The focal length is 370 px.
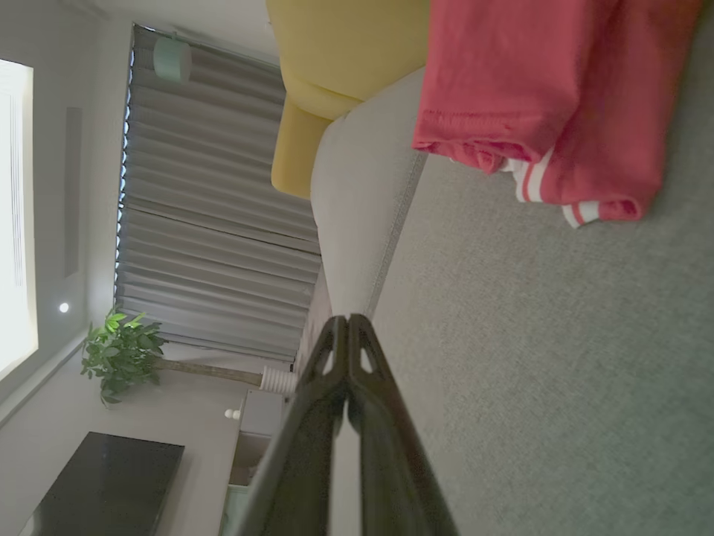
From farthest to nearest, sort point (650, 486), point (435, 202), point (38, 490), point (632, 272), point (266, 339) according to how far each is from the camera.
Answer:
1. point (266, 339)
2. point (38, 490)
3. point (435, 202)
4. point (632, 272)
5. point (650, 486)

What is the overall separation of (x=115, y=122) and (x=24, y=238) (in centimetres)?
124.9

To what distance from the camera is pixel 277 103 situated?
3.32 m

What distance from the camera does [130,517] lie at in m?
1.99

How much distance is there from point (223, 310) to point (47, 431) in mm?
1795

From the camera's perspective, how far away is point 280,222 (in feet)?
11.97

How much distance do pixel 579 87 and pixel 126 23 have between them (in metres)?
3.86

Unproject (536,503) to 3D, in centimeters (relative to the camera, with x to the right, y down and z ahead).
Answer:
(7.6, 9.9, 14.8)

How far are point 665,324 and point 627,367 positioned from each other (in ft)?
0.06

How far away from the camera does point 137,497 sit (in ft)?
6.96

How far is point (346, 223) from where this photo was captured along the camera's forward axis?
78.0cm

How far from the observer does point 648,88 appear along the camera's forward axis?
133mm

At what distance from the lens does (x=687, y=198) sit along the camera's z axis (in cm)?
12.6

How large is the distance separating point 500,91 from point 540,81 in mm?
17

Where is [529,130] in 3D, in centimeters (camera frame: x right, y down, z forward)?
(6.6, -5.3, 14.8)

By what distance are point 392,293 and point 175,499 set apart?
2.70 meters

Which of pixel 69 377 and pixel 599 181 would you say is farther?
pixel 69 377

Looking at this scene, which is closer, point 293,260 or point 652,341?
point 652,341

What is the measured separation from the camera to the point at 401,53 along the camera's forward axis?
2.339ft

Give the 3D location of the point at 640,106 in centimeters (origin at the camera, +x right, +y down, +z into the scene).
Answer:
(10.1, -5.8, 13.5)

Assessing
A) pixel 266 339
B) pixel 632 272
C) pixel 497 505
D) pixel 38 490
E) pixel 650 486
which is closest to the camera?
pixel 650 486

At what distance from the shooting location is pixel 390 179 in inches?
23.95

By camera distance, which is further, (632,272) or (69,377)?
(69,377)
